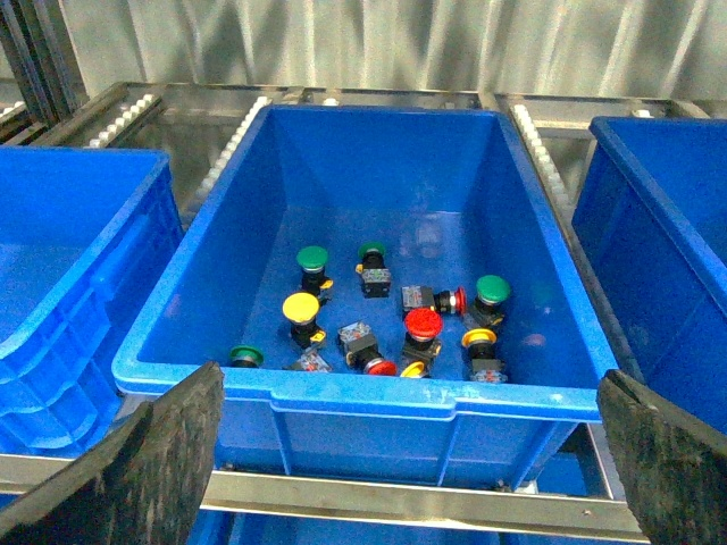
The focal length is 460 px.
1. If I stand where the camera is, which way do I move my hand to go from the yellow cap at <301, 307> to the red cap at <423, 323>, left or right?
right
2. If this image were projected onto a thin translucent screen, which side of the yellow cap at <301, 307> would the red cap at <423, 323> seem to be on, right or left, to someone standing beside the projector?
right
